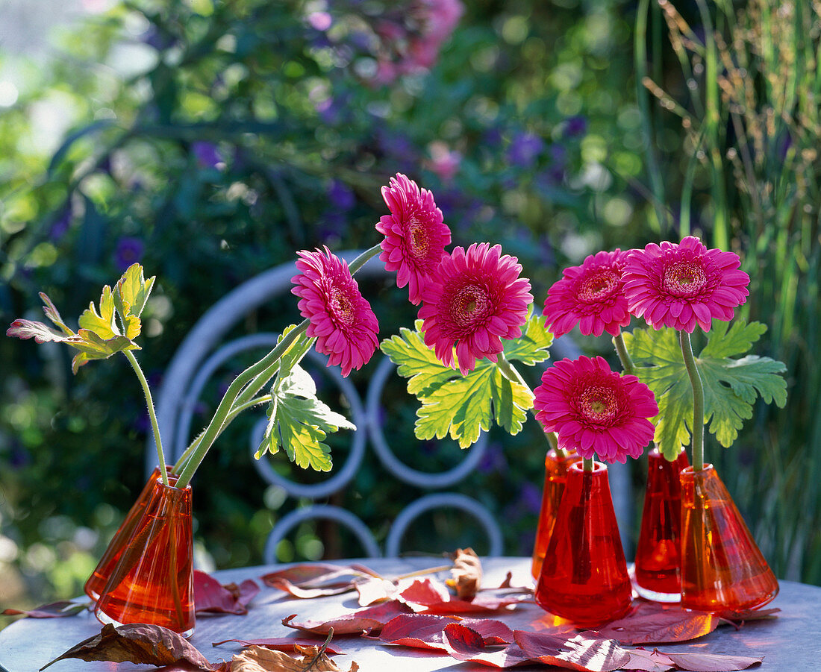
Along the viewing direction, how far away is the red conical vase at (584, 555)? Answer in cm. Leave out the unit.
87.4
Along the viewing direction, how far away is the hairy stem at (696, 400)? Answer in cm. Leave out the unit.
87.1
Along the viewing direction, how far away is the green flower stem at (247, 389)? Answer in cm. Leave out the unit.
86.3
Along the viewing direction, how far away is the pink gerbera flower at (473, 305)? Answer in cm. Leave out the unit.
82.4
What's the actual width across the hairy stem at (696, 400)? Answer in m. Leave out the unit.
0.007
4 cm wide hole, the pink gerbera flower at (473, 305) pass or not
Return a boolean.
False
